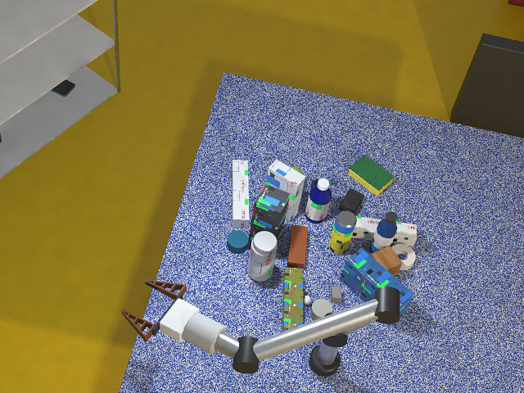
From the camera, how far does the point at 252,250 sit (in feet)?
7.192

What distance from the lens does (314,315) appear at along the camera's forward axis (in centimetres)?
220.9

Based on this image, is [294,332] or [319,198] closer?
[294,332]

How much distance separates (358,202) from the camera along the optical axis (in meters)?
2.428

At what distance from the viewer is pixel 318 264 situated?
2332 mm

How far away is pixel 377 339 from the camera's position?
7.275 ft

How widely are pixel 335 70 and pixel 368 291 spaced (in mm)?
1640

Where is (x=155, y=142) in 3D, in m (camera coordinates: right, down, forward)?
(-0.406, -0.207, 3.366)

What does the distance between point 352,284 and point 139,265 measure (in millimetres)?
1006

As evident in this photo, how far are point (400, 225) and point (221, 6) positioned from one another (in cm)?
180.5

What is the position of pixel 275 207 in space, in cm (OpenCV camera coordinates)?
(3.3, 2.7, 216.3)

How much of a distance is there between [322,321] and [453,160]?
2.950 ft

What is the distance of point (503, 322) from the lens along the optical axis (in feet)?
7.490

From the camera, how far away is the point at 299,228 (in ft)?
7.728

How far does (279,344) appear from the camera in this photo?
1.885m

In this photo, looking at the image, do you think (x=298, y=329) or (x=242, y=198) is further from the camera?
(x=242, y=198)

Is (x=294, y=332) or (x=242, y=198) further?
(x=242, y=198)
